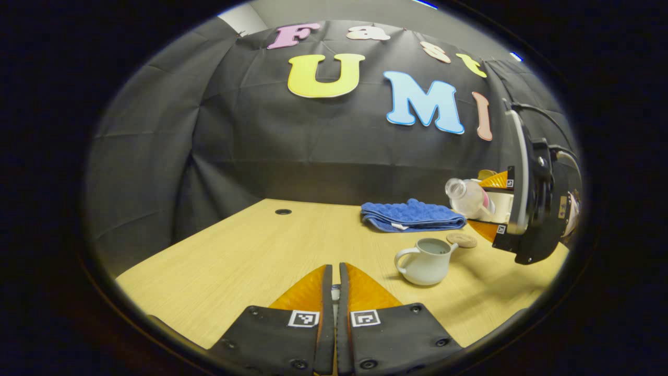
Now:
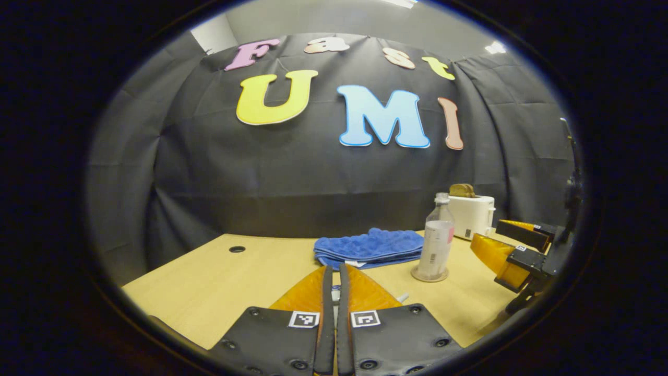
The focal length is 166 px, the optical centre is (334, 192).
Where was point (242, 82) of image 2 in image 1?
[290, 60]
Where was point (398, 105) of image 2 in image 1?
[438, 94]
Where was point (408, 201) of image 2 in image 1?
[442, 179]
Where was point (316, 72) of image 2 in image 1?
[363, 56]
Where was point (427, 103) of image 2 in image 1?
[462, 95]
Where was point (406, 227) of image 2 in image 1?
[439, 202]
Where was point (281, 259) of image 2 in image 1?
[329, 220]
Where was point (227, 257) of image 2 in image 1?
[274, 219]
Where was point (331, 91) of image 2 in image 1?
[378, 75]
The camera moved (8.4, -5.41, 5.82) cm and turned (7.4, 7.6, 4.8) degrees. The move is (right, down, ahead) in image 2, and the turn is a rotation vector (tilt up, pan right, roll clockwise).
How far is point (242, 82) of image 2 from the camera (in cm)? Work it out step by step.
In image 1: (290, 60)
Lens distortion: too large to triangulate
Depth ≈ 53.1 cm
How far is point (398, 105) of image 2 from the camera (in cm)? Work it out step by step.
In image 1: (438, 94)
Lens distortion: too large to triangulate
Depth ≈ 60.4 cm
